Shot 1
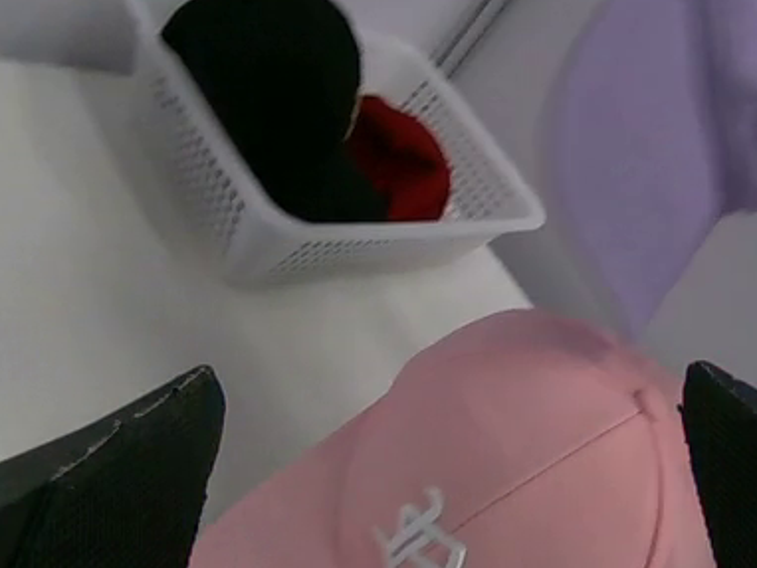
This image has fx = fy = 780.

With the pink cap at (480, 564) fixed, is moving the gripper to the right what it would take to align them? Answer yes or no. Yes
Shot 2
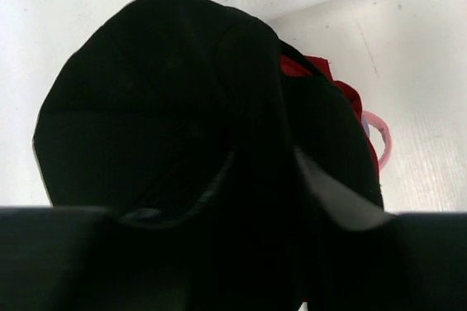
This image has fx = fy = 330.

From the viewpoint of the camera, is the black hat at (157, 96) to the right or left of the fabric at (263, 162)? left
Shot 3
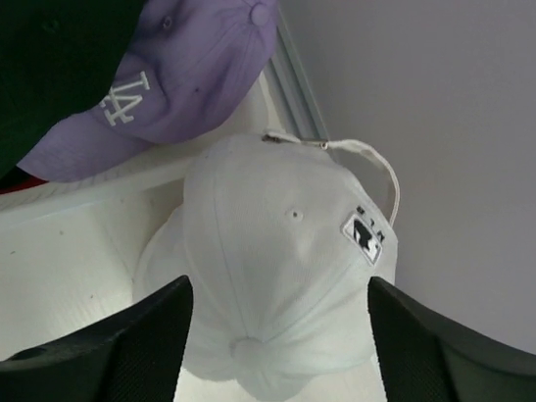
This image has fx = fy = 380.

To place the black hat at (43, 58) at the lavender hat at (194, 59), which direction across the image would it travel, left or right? right
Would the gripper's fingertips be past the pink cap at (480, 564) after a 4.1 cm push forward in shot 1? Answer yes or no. Yes
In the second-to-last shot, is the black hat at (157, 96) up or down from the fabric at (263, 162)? up
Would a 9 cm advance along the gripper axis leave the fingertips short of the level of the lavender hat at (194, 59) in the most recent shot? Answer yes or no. Yes
